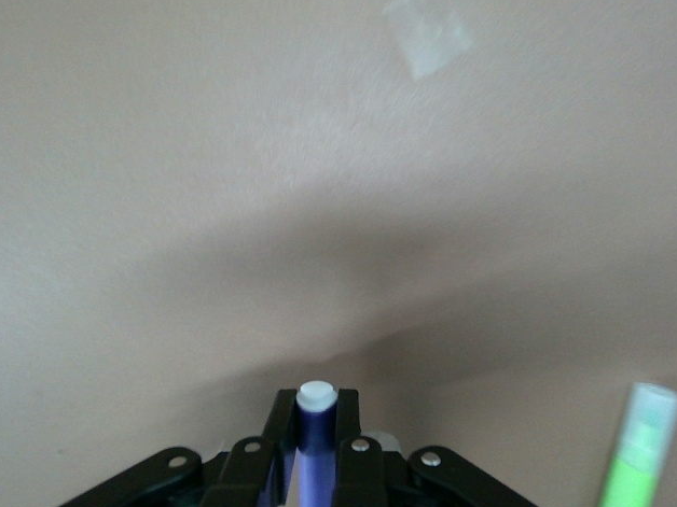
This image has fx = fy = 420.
purple pen position in the image:
x=314, y=447
